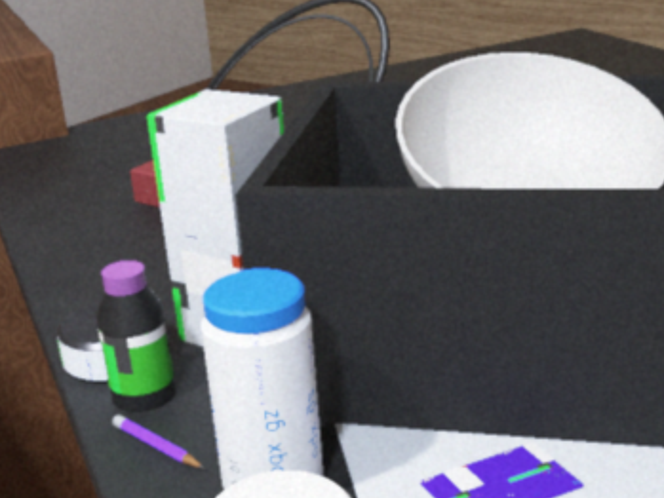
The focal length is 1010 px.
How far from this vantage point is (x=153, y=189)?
1.103 metres

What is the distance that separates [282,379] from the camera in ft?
1.897

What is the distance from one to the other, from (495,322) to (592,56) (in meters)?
1.014

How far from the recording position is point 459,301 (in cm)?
64.4

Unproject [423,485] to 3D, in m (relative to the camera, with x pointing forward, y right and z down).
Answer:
(0.632, 0.057, 0.148)

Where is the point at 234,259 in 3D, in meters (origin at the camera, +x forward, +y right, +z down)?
(0.757, -0.073, 0.008)

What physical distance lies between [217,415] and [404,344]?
137 millimetres

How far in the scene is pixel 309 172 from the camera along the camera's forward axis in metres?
0.781

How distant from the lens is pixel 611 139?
2.469 ft

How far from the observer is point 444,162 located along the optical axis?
0.756 m

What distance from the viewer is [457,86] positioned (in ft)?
2.511

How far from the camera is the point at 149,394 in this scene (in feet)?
2.379

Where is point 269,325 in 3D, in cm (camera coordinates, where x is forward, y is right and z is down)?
(56.5, -3.5, 4.3)

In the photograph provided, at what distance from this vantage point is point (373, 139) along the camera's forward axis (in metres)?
0.873
